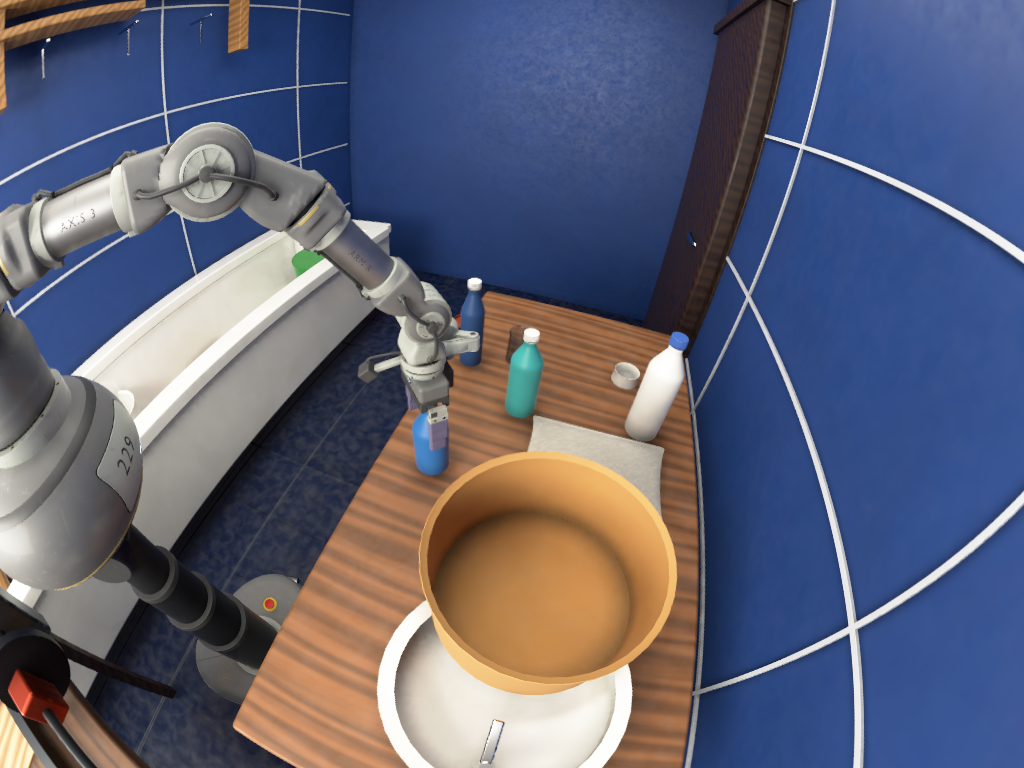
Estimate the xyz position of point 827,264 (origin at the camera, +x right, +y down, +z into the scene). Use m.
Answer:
(0.683, -0.259, 0.666)

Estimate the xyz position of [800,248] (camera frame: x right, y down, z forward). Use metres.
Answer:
(0.720, -0.338, 0.795)

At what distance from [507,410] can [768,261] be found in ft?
2.851

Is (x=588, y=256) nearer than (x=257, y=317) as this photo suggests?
No

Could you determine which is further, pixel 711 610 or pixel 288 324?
pixel 288 324

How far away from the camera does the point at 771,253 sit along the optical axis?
968 mm

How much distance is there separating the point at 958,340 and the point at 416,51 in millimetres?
3089

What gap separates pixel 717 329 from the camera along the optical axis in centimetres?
135.4

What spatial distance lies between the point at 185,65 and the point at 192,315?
1303 mm

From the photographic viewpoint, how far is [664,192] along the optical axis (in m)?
2.337

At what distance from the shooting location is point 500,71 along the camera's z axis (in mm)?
2075

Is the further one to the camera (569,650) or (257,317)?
(257,317)

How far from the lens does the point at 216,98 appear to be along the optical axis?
4.334 feet

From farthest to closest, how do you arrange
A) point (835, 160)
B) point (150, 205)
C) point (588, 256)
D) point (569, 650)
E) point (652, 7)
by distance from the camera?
1. point (588, 256)
2. point (652, 7)
3. point (835, 160)
4. point (569, 650)
5. point (150, 205)

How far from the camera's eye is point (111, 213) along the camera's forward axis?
0.730 ft

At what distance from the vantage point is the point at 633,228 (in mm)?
2557

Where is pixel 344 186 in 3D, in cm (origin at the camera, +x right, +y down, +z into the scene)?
(-131.9, -155.6, 274.8)

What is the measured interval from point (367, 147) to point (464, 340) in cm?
282.7

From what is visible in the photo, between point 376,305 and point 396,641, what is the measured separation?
46.4cm

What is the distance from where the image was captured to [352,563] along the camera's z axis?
631 mm

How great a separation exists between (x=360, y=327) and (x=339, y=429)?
89.9 centimetres

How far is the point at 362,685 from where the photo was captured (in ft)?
1.552

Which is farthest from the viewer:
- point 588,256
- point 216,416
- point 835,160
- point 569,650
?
point 588,256
